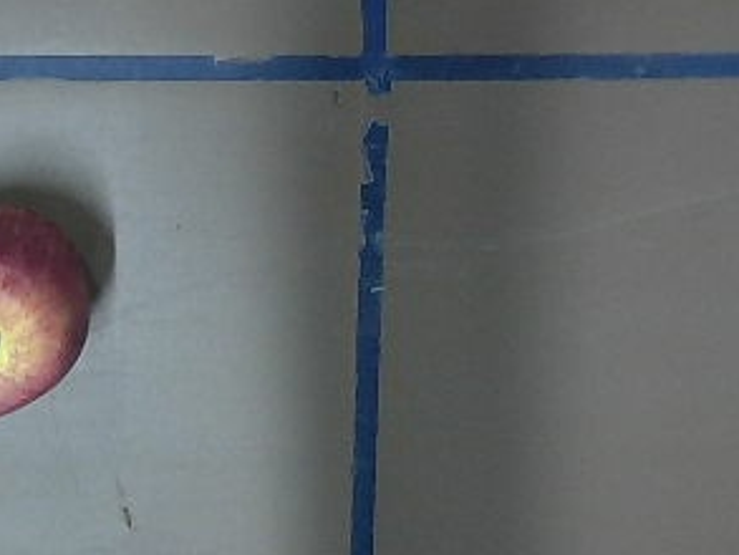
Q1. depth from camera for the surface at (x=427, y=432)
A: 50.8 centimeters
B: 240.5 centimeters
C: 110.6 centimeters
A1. A

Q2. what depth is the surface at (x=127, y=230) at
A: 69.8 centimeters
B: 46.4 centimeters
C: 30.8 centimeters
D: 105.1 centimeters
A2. B

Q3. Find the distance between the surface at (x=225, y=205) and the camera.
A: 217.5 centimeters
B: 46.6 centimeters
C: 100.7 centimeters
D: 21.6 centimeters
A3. B

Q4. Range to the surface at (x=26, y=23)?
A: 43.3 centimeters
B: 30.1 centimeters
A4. A

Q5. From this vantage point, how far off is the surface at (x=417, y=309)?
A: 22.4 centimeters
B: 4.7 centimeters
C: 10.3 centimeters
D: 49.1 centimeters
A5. D

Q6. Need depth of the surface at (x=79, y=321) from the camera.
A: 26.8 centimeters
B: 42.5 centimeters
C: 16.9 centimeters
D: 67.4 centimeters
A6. B

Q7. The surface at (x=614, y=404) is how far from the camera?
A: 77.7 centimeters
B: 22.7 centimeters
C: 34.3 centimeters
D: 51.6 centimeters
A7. D

